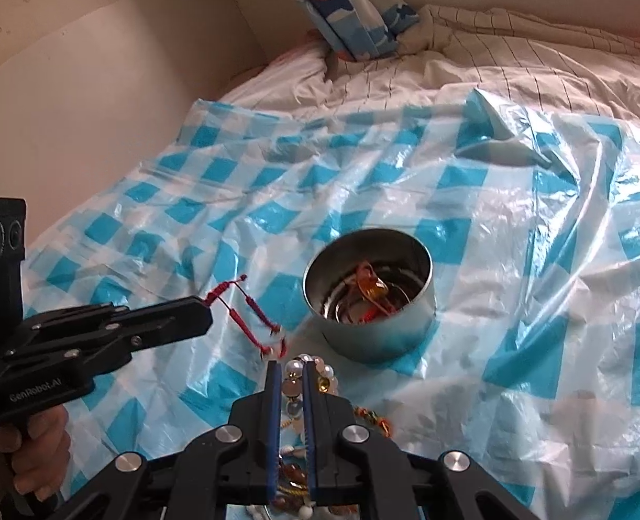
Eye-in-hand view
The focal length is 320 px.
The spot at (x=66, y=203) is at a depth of 26.3 inches.
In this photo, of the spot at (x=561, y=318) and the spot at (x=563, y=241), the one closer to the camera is the spot at (x=561, y=318).
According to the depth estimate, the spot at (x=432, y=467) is 2.5 inches from the camera.
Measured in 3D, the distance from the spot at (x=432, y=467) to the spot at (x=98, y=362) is 5.0 inches.
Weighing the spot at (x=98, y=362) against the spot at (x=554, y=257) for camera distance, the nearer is the spot at (x=98, y=362).
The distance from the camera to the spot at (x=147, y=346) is 5.2 inches.
